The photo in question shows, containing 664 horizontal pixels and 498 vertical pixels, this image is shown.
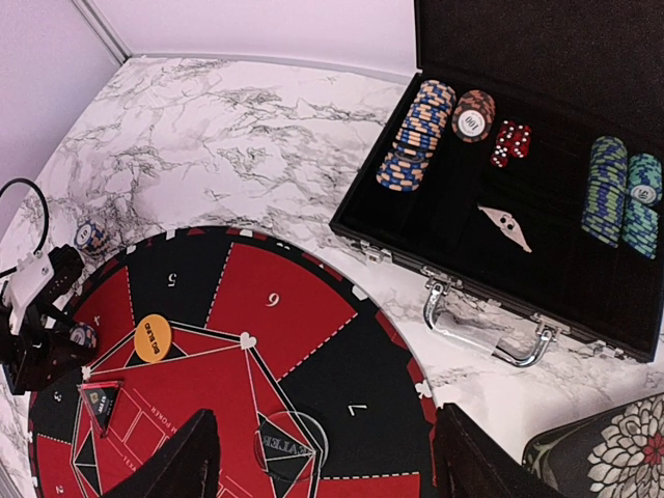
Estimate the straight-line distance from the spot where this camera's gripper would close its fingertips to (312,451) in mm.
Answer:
192

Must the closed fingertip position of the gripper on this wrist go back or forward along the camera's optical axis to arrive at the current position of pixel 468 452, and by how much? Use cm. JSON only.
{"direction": "back", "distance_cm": 2.5}

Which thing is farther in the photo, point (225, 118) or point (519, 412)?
point (225, 118)

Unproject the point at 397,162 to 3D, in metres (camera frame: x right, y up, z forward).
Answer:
(0.066, 0.074, 0.307)

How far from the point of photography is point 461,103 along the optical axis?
0.316m

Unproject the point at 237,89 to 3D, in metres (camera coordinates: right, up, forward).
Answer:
(-0.118, 0.214, 0.450)

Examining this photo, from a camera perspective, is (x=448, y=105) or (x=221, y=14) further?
(x=221, y=14)

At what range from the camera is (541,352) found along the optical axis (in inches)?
9.07

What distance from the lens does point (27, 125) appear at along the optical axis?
49.7 centimetres

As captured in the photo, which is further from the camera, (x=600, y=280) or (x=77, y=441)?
(x=77, y=441)

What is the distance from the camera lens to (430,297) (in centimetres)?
26.6

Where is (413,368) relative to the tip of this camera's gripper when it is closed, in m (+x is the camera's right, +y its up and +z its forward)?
(0.069, -0.044, 0.169)

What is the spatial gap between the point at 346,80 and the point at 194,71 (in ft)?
0.862

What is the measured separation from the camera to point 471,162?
0.312 metres

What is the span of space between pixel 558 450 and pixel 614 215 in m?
0.196

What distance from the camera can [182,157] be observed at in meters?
0.419

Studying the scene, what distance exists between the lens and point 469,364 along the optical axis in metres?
0.256

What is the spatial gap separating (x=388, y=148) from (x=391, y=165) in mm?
23

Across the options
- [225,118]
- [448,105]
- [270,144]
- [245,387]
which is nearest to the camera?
[245,387]

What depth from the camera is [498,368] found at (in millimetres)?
249

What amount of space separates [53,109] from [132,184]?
1.179ft

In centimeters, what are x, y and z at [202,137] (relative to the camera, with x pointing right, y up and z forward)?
(-15.4, 13.9, 42.5)

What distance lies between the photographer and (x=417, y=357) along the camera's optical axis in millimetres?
268

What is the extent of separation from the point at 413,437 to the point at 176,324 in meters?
0.238

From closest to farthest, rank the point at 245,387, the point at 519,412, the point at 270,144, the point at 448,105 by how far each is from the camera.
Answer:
the point at 519,412, the point at 245,387, the point at 448,105, the point at 270,144

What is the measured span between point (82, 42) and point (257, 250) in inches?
25.15

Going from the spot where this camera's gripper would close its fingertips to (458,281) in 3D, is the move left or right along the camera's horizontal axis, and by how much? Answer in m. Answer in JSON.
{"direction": "right", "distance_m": 0.101}
